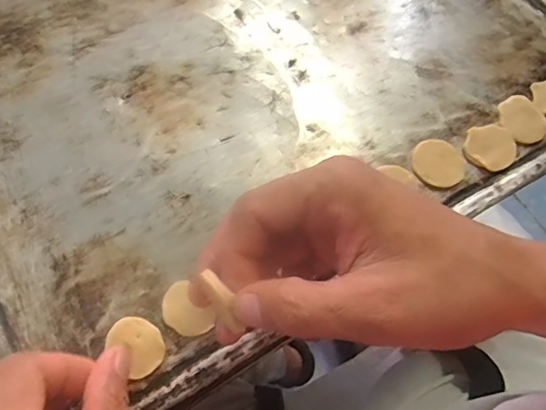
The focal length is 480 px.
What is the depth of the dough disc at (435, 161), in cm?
30.1
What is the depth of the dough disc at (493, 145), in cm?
30.6
